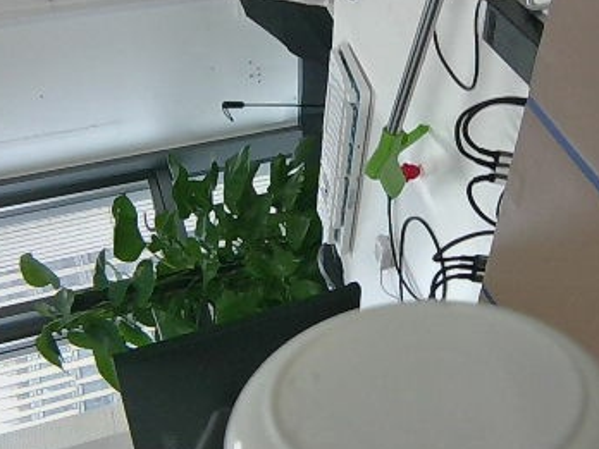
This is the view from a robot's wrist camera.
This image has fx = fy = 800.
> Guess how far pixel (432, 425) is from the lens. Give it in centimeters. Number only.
11.3
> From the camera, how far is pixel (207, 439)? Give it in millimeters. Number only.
145
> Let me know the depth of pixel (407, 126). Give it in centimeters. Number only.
112.4
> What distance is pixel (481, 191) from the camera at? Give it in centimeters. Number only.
86.0
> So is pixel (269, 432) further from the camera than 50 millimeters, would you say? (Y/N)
Y.
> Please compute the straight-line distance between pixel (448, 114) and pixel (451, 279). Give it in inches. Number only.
8.1
